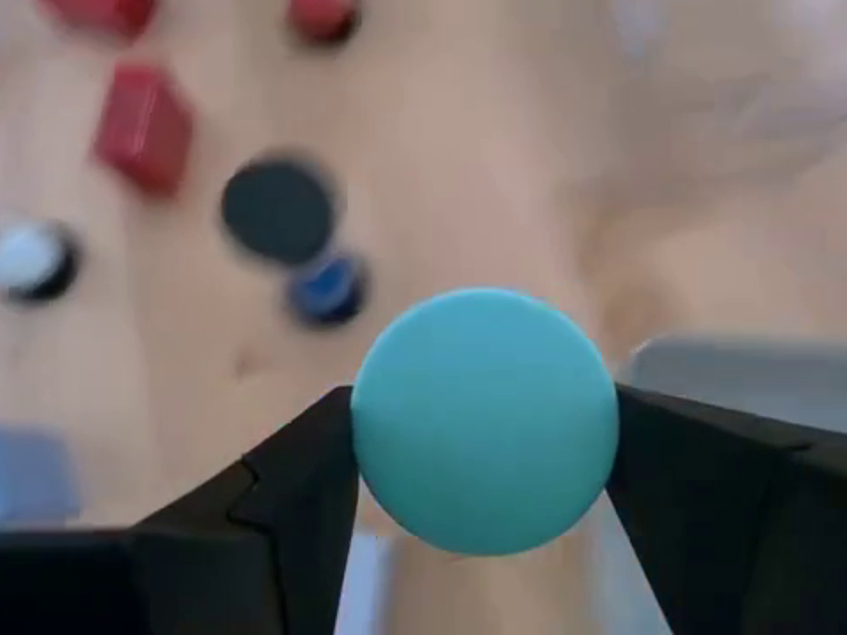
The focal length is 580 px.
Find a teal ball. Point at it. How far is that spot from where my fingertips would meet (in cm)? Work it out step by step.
Where the fingertips would meet: pixel (485, 415), depth ≈ 10.9 cm
Teal ball: pixel (484, 420), depth ≈ 8.8 cm
Forward = object depth - fingertip depth = 8.8 - 10.9 = -2.1 cm
Right of the fingertips ≈ -0.2 cm
Down from the fingertips ≈ -0.3 cm
Distance = sqrt(forward^2 + right^2 + down^2) = sqrt((-2.1)^2 + (-0.2)^2 + (-0.3)^2) = 2.1 cm
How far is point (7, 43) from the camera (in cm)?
36.3
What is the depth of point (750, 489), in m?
0.063
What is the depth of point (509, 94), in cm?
35.5
